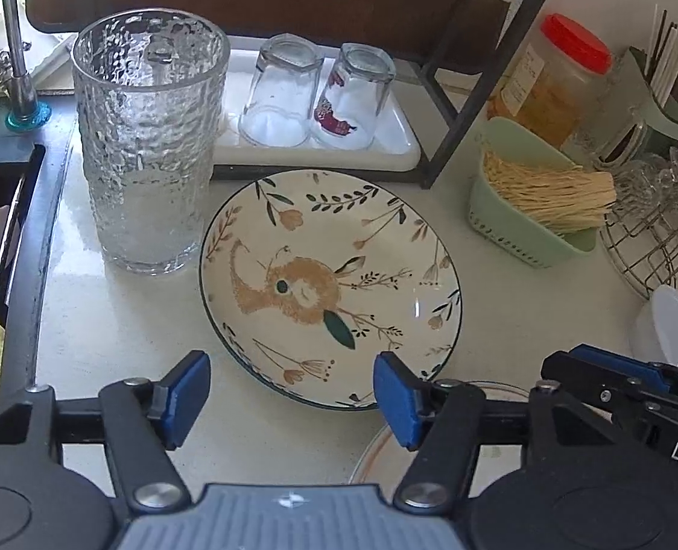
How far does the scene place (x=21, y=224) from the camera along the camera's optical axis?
280 mm

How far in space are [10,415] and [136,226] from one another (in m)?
0.185

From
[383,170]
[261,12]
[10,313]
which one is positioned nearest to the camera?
[10,313]

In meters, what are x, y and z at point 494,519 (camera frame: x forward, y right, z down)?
(0.055, 0.023, 0.035)

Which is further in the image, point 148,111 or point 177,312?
point 177,312

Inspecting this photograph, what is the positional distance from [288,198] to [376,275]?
0.087m

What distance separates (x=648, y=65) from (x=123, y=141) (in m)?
0.594

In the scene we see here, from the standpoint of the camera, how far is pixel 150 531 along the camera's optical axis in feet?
0.163

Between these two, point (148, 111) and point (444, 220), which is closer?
point (148, 111)

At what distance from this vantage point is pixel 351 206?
0.352 metres

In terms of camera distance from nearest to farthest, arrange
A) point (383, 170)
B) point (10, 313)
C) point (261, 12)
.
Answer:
point (10, 313) → point (261, 12) → point (383, 170)

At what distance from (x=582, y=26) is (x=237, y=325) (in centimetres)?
53.1

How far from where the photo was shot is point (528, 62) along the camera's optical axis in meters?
0.443

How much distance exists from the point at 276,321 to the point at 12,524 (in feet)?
0.815

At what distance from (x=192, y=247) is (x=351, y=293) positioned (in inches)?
4.50

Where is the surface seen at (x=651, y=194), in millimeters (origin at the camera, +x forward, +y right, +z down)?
(415, 356, -85)

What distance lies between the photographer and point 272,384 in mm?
245

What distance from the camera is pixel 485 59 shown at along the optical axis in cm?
38.9

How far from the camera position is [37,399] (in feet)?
0.252

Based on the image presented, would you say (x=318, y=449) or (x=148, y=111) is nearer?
(x=148, y=111)

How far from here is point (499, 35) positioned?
1.223 ft

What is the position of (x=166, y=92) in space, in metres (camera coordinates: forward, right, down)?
(0.165, -0.070, -0.075)

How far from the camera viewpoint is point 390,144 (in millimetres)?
393
